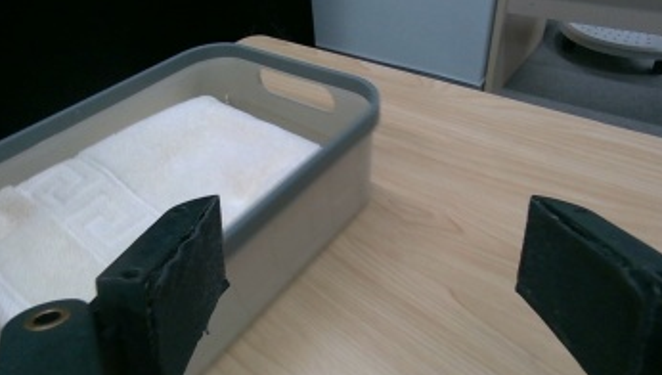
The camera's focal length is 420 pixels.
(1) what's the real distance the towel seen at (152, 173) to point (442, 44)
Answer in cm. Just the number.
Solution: 131.1
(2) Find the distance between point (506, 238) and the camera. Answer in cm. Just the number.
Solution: 28.6
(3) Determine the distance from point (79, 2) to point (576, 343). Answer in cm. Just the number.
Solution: 109.1
